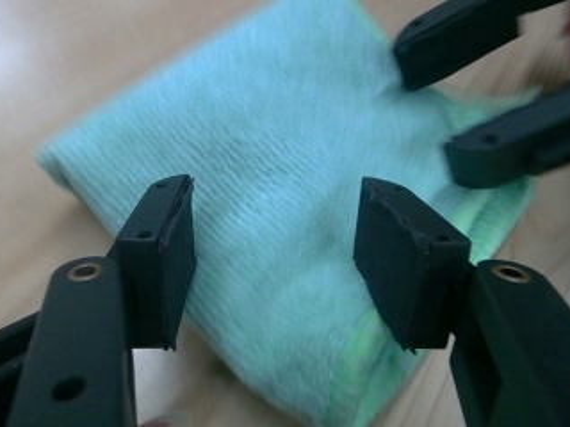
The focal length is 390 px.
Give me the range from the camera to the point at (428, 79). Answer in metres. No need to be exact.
0.15 m
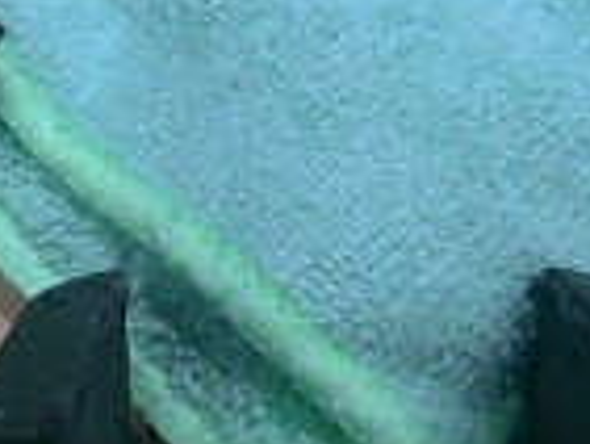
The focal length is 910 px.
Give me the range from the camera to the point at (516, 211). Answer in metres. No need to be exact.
0.10 m
